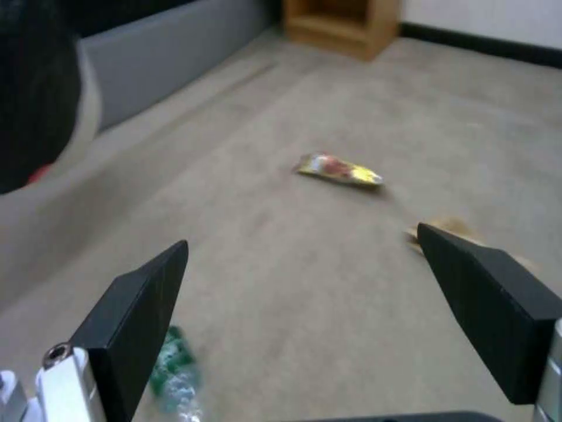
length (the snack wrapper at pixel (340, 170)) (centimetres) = 19.0
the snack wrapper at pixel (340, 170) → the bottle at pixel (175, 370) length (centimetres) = 44.5
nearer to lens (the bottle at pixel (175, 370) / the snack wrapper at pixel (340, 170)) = bottle
